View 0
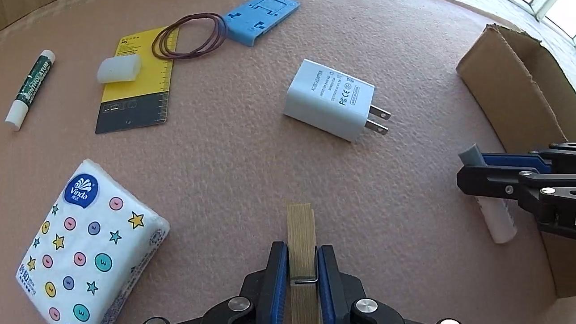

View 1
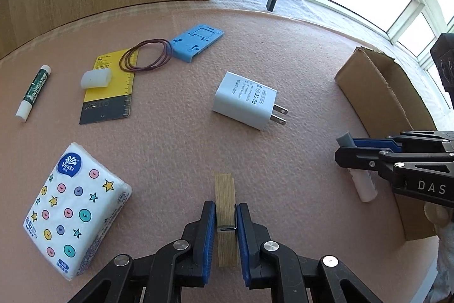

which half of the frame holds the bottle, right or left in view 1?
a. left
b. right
b. right
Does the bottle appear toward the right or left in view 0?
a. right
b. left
a. right
